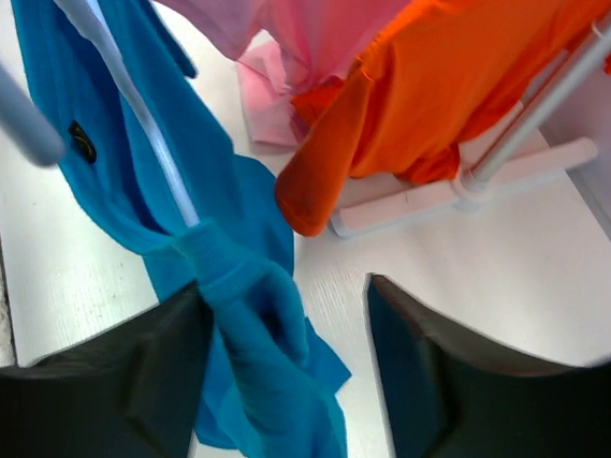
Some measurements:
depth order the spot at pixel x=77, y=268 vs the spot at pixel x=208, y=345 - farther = The spot at pixel x=77, y=268.
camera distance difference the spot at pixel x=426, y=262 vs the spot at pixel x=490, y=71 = 5.7 in.
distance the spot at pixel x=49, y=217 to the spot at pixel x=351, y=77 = 15.9 in.
